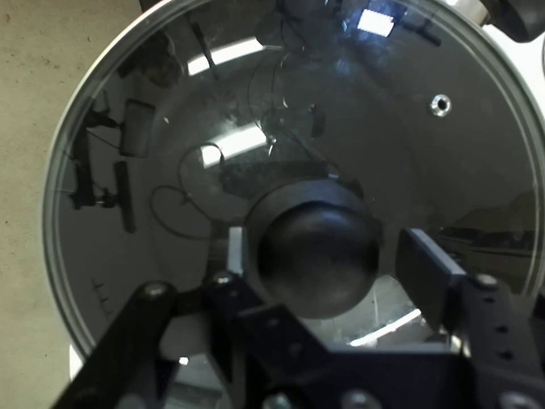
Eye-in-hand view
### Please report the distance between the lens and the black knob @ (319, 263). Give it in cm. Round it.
It's about 15 cm away.

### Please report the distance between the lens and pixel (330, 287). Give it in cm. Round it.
It's about 15 cm away.

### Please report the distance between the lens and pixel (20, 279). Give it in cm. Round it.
It's about 105 cm away.

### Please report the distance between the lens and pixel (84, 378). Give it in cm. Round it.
It's about 8 cm away.

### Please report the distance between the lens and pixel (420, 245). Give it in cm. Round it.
It's about 15 cm away.

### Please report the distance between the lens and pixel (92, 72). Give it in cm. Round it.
It's about 19 cm away.

